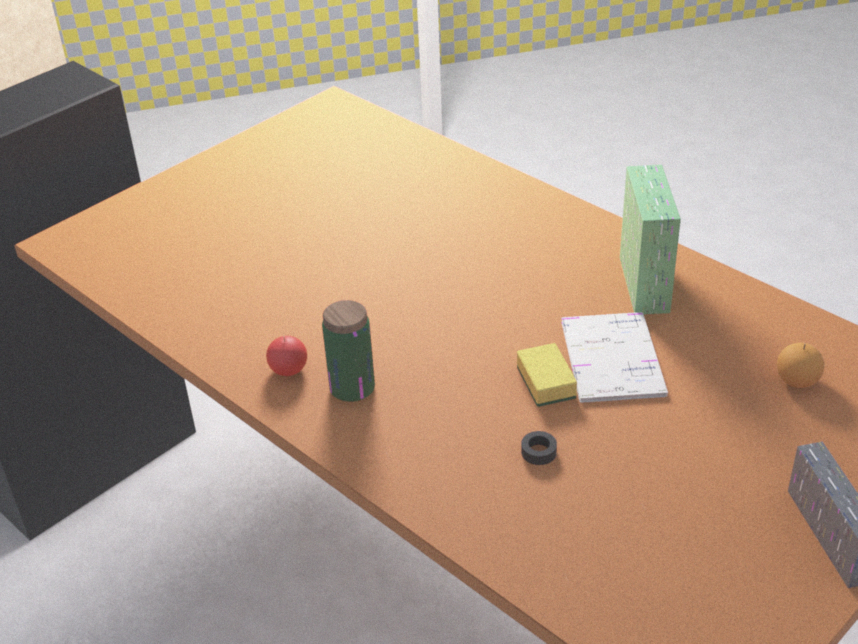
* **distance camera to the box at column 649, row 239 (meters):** 1.93
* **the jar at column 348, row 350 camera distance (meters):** 1.82
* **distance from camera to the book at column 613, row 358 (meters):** 1.93
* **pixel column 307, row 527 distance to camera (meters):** 2.83
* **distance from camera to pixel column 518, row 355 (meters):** 1.91
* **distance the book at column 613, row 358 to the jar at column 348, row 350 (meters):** 0.43
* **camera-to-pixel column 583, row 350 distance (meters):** 1.95
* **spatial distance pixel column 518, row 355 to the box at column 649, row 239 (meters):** 0.28
